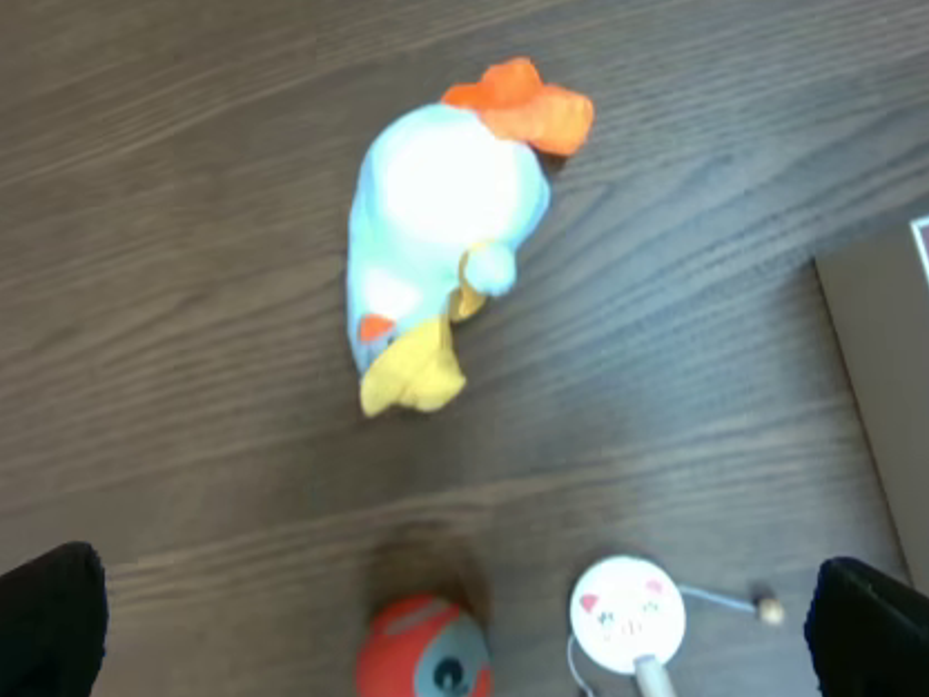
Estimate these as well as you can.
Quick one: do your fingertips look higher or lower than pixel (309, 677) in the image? The fingertips are higher in the image.
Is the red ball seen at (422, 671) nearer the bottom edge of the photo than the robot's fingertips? Yes.
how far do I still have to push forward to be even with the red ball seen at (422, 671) 12.6 cm forward.
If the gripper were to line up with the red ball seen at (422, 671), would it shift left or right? It's left for the red ball seen at (422, 671).
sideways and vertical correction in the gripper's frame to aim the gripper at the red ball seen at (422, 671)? Move the gripper 1.5 cm left and 17.7 cm down.
